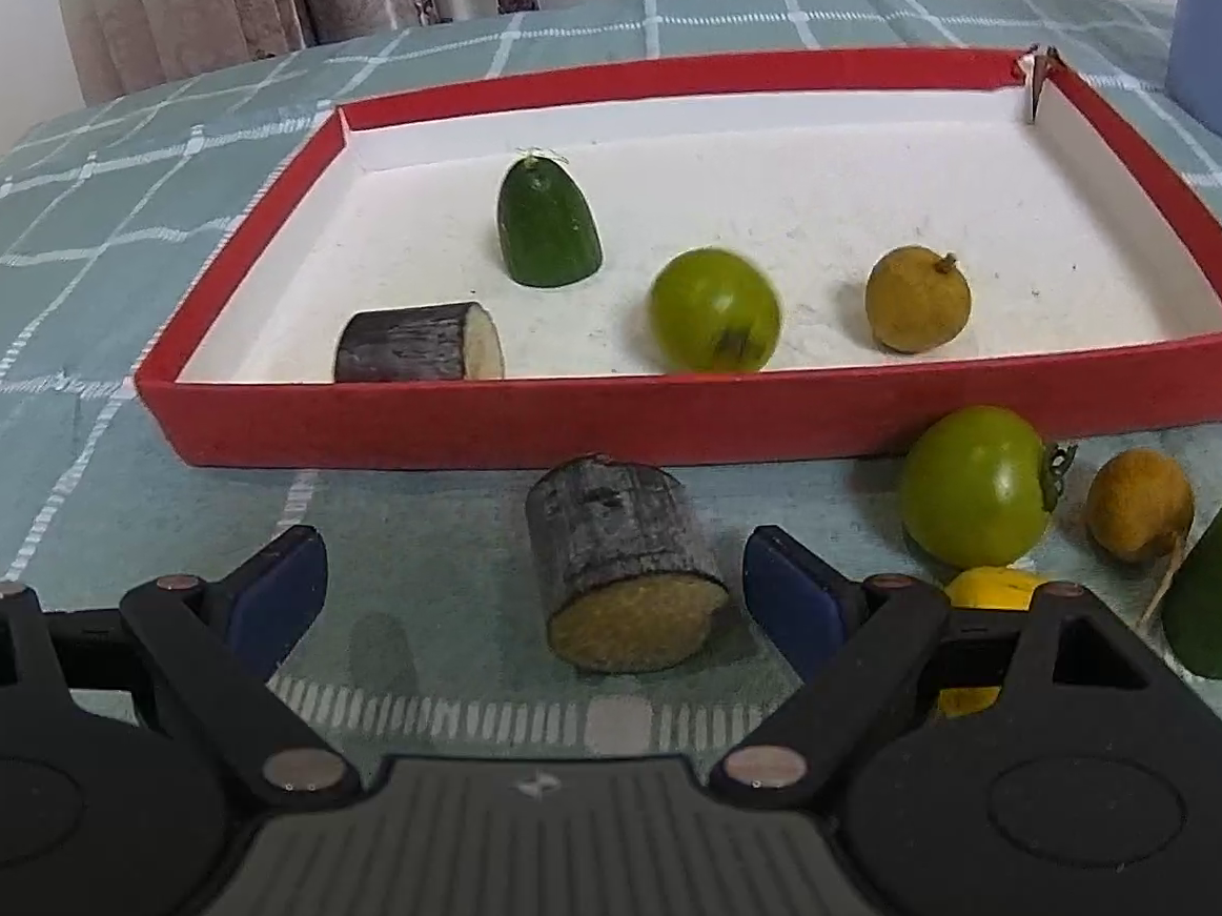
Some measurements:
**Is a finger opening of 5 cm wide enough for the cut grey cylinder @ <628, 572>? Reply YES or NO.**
YES

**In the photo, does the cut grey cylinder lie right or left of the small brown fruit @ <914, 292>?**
Left

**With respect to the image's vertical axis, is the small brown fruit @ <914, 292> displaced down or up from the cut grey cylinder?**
Up

